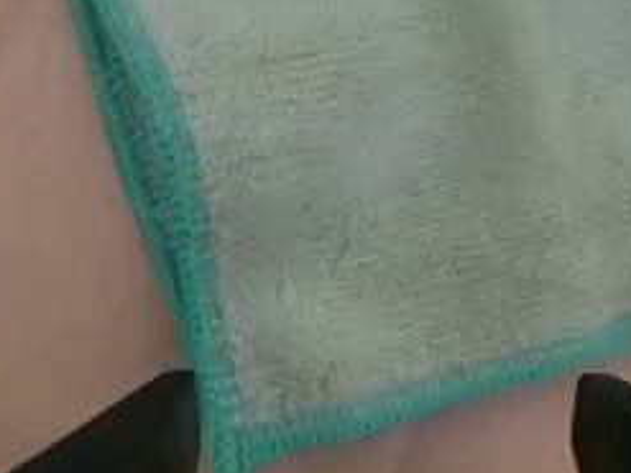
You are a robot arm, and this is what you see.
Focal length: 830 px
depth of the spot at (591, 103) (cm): 17
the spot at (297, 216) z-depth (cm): 15
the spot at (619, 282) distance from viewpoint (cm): 17
